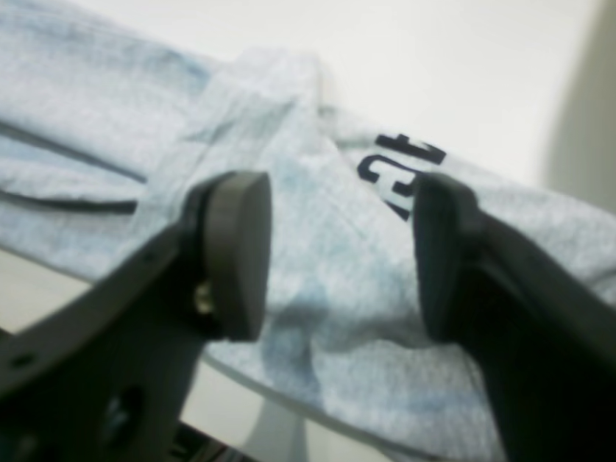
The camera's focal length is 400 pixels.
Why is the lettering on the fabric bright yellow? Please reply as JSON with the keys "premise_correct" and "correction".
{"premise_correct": false, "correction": "The lettering on the fabric is dark, not bright yellow."}
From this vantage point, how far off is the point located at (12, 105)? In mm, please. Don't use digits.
Two hundred forty-eight millimetres.
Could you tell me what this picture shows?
A rumpled piece of fabric with some dark lettering lies on a pale surface, with the dark, blurry fingers of a gripper in the foreground.
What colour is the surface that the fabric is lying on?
White or off-white
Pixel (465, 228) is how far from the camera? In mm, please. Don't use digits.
Seventy-nine millimetres.
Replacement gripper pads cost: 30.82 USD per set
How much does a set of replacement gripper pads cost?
A set of replacement gripper pads costs 30.82 USD.
